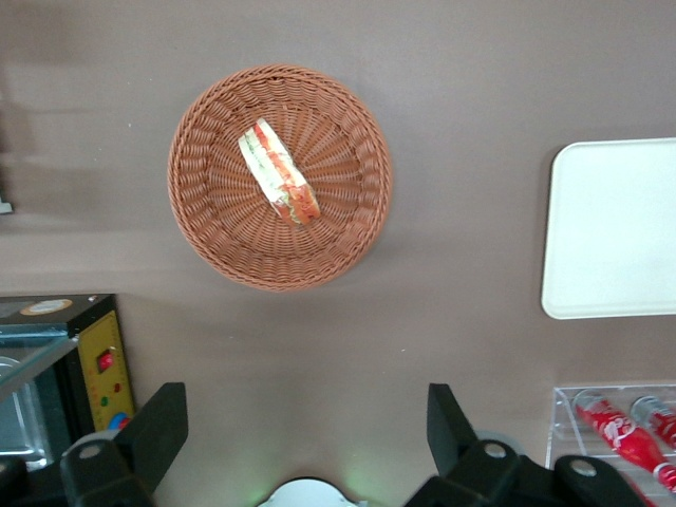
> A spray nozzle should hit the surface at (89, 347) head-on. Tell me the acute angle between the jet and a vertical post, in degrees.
About 88 degrees
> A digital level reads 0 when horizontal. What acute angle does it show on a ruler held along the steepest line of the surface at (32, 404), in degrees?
About 2 degrees
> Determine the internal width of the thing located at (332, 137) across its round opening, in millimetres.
About 276 mm
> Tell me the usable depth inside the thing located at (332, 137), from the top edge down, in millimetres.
About 53 mm
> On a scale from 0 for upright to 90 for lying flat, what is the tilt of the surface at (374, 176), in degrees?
About 33 degrees
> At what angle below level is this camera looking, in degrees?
About 77 degrees
